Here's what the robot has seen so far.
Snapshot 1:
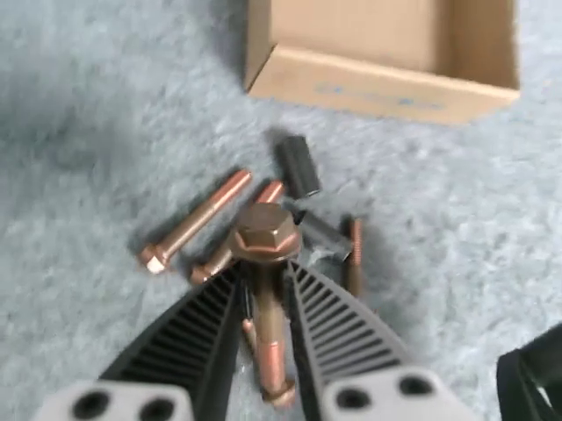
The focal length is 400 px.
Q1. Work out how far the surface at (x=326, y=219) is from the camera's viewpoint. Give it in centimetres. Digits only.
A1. 24.1

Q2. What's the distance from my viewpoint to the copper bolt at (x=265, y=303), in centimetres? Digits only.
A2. 12.3

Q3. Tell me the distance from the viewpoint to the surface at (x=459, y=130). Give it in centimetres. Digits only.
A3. 28.1

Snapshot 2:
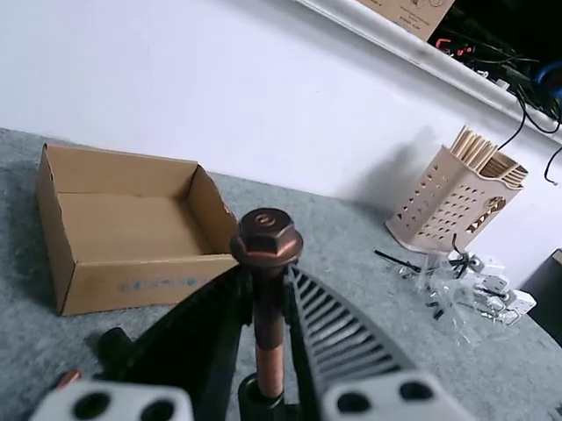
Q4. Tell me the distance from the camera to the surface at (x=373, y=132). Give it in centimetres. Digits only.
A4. 61.1

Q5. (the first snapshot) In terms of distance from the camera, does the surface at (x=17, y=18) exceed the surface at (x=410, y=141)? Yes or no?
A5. No

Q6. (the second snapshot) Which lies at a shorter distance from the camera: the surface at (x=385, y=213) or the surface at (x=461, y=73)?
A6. surface at (x=461, y=73)

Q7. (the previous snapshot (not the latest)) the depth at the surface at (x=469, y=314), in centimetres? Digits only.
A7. 26.1

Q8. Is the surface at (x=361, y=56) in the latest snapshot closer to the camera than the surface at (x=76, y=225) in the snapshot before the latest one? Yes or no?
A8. No

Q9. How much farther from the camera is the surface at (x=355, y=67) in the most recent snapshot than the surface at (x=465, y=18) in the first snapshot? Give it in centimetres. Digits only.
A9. 24.5

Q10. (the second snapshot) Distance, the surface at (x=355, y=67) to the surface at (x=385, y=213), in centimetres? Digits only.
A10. 28.8

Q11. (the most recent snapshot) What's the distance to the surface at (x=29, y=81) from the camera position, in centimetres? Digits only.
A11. 39.8

